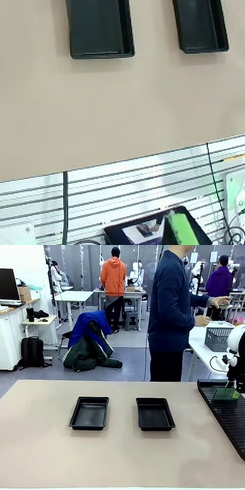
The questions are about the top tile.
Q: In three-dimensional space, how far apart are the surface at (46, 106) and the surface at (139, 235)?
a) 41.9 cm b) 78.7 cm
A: a) 41.9 cm
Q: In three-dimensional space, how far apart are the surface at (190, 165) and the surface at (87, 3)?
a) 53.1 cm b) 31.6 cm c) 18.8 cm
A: a) 53.1 cm
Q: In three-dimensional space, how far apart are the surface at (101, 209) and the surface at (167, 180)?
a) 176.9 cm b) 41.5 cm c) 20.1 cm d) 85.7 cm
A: c) 20.1 cm
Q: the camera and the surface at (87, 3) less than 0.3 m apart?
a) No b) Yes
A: a) No
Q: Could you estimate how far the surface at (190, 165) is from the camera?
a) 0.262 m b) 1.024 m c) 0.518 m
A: b) 1.024 m
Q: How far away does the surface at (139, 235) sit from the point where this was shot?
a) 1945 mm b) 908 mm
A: b) 908 mm
